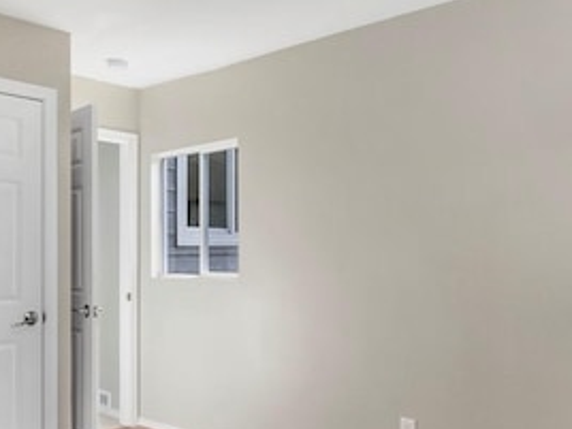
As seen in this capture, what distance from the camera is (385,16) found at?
328cm

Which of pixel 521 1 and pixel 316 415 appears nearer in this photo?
pixel 521 1

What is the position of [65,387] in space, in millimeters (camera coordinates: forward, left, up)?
(3156, 1192, -934)

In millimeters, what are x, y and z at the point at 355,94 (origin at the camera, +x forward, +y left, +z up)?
(3431, -362, 626)

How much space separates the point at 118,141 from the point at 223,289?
1370 mm

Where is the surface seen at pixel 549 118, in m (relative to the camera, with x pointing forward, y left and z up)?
(2.79, -1.13, 0.40)

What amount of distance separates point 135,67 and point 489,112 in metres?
2.22

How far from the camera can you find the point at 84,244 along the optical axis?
3311 mm

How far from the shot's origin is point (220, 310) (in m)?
3.99

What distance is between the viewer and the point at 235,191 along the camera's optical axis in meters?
4.20

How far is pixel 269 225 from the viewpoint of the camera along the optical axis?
3.80 metres

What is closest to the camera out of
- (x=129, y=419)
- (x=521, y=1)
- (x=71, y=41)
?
(x=521, y=1)

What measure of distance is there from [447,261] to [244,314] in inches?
55.2

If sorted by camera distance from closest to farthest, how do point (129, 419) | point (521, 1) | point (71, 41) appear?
1. point (521, 1)
2. point (71, 41)
3. point (129, 419)

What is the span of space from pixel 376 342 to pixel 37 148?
203 centimetres

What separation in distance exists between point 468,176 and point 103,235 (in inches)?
114

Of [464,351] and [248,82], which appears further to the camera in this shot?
[248,82]

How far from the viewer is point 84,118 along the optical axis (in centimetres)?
341

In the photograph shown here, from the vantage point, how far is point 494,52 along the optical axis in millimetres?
2967

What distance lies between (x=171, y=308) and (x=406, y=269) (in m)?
1.83

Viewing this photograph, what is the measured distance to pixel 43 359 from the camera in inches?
120

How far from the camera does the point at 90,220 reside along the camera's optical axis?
328 centimetres

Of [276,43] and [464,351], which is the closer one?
[464,351]
